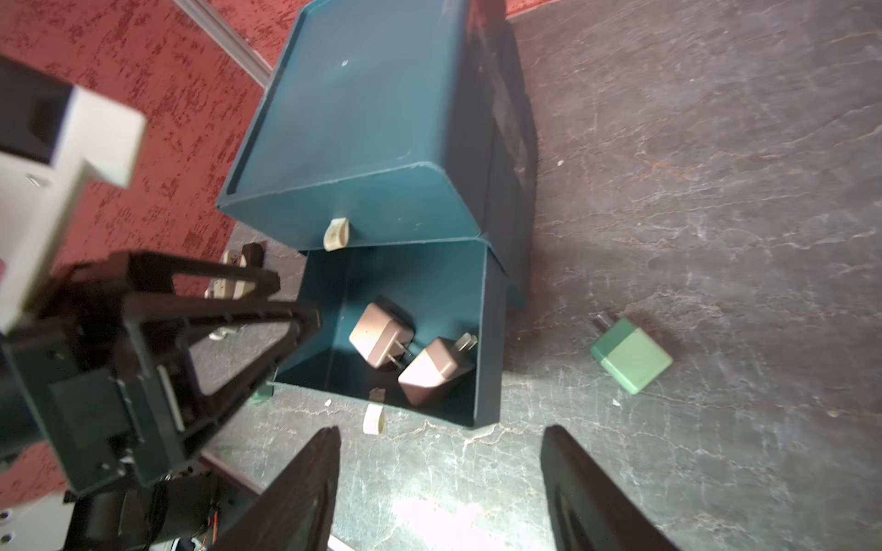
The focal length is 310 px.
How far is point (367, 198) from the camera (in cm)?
17.9
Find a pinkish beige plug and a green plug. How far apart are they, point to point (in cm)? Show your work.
Pinkish beige plug: pixel (381, 337), depth ≈ 26.7 cm
Green plug: pixel (626, 351), depth ≈ 25.1 cm
Difference across the image ≈ 20.2 cm
Depth difference = 26.7 - 25.1 = 1.6 cm
Total distance = √(difference across the image² + depth difference²) = √(20.2² + 1.6²) = 20.3 cm
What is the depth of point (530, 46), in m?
0.459
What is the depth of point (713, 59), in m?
0.330
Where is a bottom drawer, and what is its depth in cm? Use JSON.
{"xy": [445, 282], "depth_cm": 28.8}
